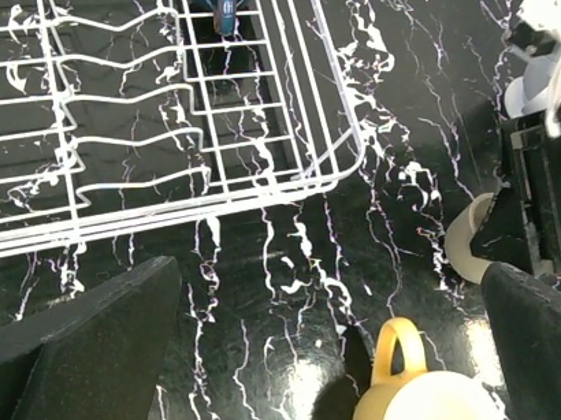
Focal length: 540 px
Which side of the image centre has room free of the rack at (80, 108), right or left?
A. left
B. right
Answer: B. right
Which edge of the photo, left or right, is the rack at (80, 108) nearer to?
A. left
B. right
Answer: A. left
